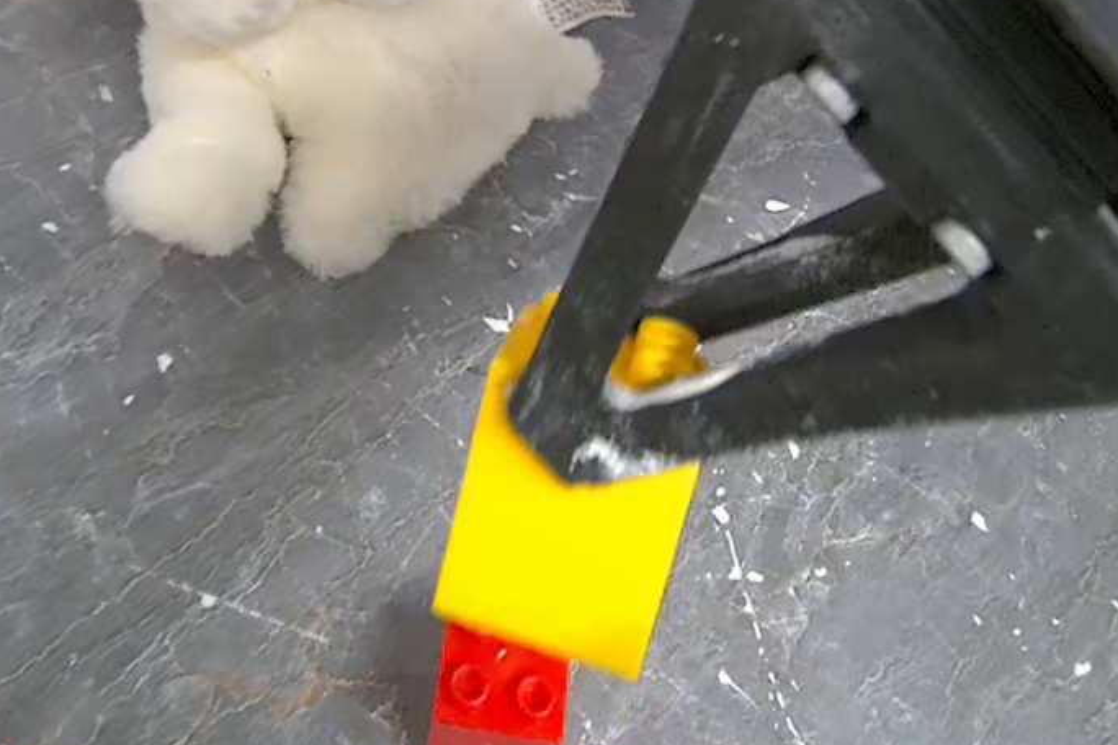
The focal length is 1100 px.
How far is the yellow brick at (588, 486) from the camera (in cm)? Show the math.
True span ≈ 3.1 cm
Endpoints: (471, 453), (688, 514)
Span in pixels = √((688 - 471)² + (514 - 453)²) = 225 px
Depth = focal length × true span / span in pixels = 1100 × 3.1 / 225 = 15.2 cm
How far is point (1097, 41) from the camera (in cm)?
10.1
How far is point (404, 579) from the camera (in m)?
0.32
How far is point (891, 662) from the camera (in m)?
0.32
